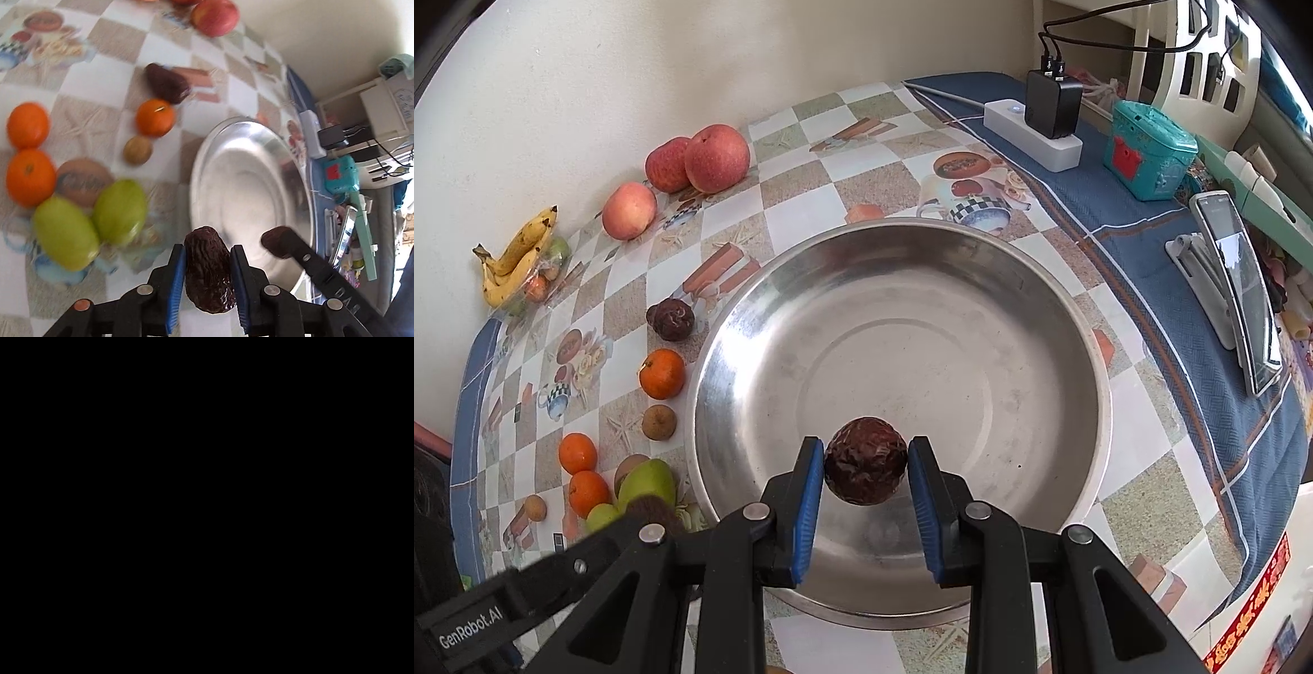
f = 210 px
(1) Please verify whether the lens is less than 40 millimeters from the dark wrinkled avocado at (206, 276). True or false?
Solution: false
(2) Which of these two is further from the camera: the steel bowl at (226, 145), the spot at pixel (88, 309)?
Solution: the steel bowl at (226, 145)
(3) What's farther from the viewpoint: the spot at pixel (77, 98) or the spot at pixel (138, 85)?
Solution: the spot at pixel (138, 85)
